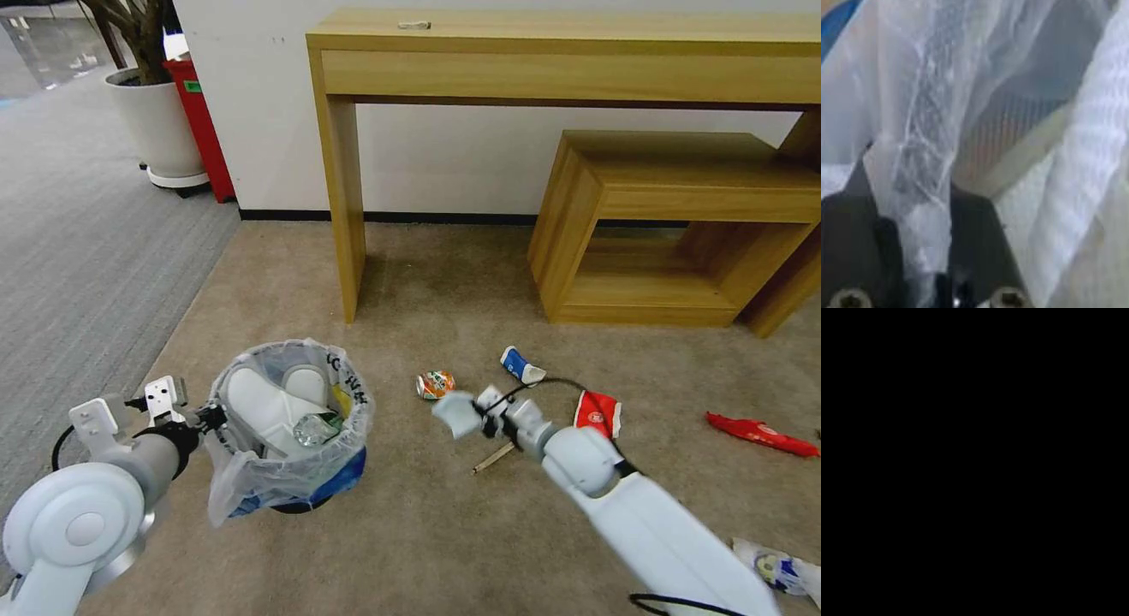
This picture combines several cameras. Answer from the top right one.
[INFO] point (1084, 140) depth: 14.5 centimeters
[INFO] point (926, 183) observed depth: 11.4 centimeters
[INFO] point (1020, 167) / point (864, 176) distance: 6.7 centimeters
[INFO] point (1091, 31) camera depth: 17.8 centimeters
